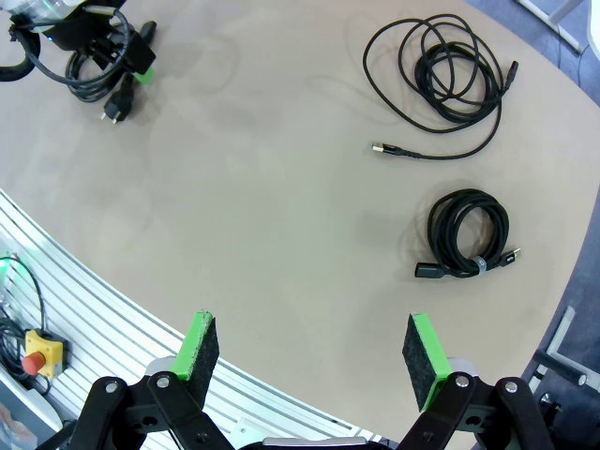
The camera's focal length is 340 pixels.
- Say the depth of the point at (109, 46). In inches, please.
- 11.1 in
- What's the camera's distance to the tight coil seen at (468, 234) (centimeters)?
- 37.8 cm
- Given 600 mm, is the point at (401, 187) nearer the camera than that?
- yes
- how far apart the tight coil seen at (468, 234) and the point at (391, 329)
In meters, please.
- 0.147 m
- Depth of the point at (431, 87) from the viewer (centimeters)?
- 37.2 cm
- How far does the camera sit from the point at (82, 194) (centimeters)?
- 39.3 cm
